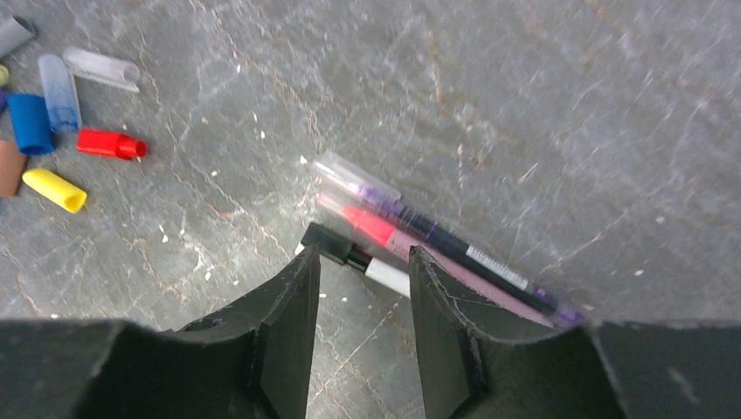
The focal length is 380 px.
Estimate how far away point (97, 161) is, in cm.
20.8
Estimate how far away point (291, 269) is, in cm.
11.5
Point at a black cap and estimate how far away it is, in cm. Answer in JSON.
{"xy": [335, 246], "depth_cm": 17.7}
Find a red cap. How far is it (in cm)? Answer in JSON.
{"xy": [101, 143], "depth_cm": 19.5}
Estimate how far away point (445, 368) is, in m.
0.07
